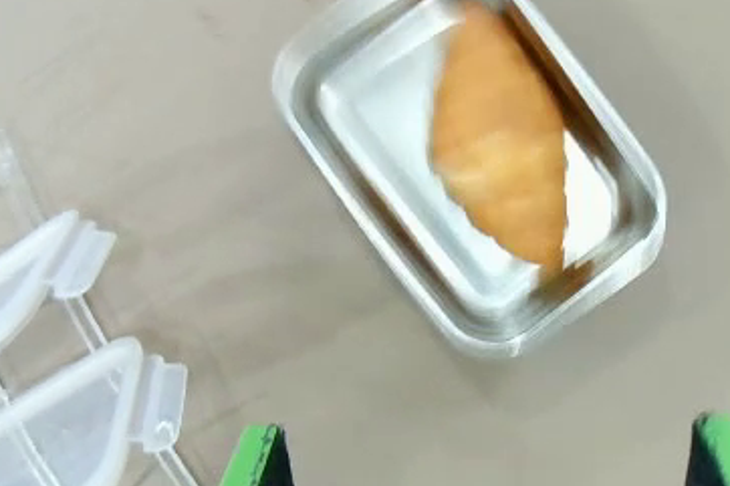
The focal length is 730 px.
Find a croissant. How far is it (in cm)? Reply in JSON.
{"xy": [499, 126], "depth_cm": 35.4}
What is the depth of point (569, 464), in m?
0.413
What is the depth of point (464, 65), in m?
0.362
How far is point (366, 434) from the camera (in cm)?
40.8
